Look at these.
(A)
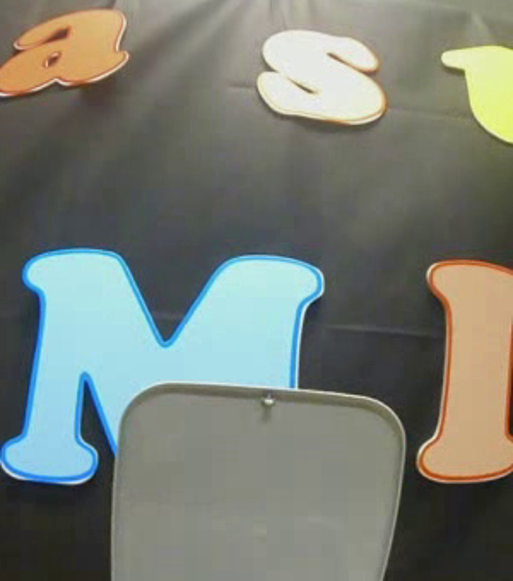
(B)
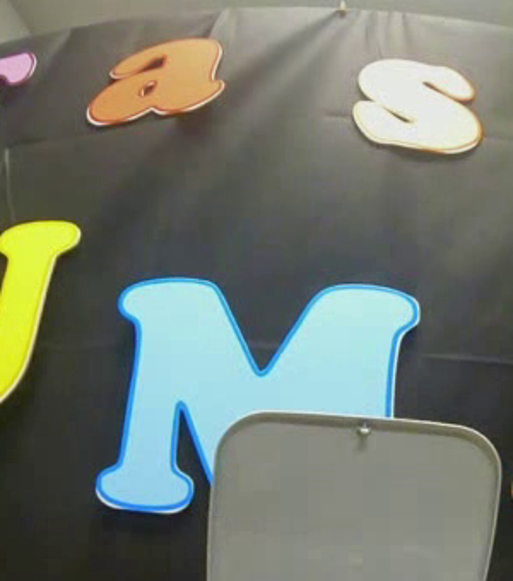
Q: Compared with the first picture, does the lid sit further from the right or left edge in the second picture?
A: left
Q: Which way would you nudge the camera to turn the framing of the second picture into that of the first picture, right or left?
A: right
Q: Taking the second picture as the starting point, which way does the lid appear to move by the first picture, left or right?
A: left
